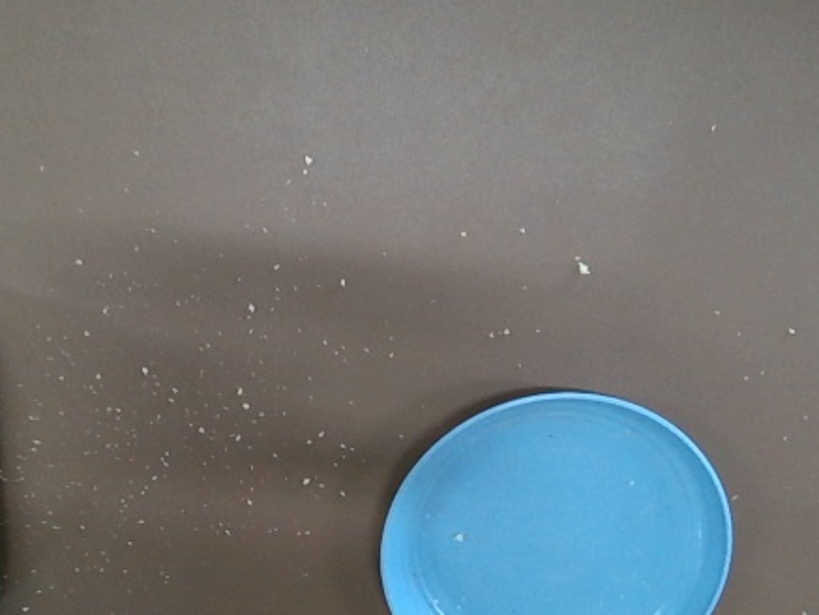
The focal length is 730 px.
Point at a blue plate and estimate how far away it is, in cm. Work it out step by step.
Location: (561, 535)
Opposite edges: (383, 546), (731, 546)
Size in pixels = 731 - 383 = 348 px
True size ≈ 19.7 cm
Depth = focal length · true size / size in pixels = 730 · 19.7 / 348 = 41.3 cm
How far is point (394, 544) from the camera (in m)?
0.42
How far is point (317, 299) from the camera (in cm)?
39.2
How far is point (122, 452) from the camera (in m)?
0.42
